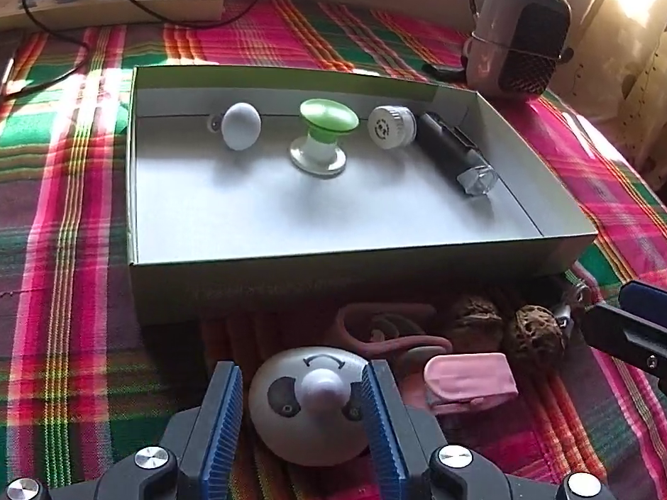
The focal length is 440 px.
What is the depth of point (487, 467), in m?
0.073
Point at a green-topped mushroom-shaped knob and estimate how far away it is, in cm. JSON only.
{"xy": [318, 152], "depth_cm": 23.4}
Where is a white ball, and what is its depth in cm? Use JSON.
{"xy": [243, 120], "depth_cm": 22.1}
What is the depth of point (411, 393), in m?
0.154
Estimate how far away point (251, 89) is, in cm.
24.7
